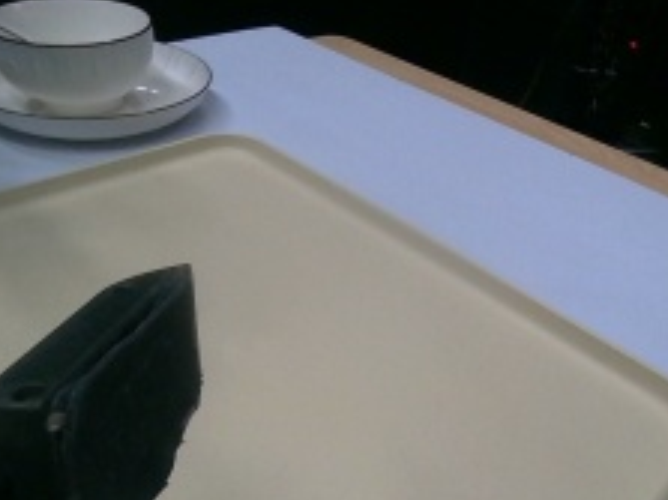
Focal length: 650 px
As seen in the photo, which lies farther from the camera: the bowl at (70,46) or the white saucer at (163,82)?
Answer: The white saucer.
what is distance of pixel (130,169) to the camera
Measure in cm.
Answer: About 44.7 cm.
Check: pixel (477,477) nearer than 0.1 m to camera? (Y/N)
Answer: N.
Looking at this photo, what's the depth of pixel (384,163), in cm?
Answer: About 49.2 cm.
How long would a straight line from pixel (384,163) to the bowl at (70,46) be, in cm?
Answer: About 22.6 cm.
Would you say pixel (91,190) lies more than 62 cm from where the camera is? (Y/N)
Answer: N.
